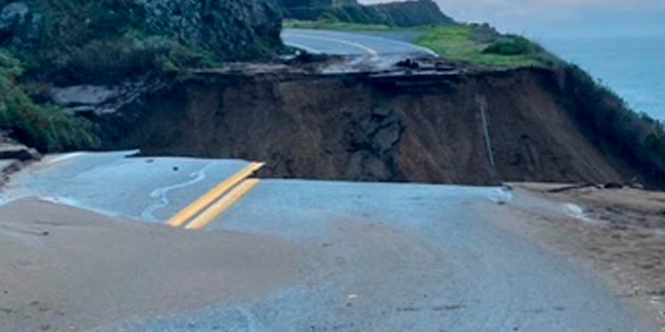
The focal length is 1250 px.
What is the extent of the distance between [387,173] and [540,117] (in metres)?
5.94

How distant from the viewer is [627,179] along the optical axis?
34718mm

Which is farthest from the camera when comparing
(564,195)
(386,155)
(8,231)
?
(386,155)

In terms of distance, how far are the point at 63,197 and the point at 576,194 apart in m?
6.78

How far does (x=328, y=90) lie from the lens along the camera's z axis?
33044 millimetres

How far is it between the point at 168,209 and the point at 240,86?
21096 millimetres

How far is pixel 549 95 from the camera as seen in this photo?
36.7m

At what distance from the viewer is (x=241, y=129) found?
3211cm

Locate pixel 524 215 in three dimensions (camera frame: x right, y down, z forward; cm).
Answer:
(202, 52, 1308)

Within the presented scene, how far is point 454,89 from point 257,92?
5516 mm

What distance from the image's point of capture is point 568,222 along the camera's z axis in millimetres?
12873

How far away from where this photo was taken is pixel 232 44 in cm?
3955

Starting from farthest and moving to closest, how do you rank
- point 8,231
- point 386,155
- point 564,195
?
point 386,155, point 564,195, point 8,231

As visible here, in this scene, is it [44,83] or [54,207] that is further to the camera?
[44,83]

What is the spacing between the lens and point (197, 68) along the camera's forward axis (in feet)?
112

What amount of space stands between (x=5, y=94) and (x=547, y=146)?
16529mm

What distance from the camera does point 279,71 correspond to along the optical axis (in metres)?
34.3

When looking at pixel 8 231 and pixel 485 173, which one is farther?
pixel 485 173

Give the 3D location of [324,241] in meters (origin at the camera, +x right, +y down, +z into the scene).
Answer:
(-0.07, 0.65, 10.71)

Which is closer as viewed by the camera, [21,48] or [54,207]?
[54,207]

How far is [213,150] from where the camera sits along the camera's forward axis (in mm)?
31400

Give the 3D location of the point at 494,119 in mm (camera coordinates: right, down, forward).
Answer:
(4474, -1276, 34217)

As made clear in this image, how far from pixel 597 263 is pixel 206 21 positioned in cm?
2997
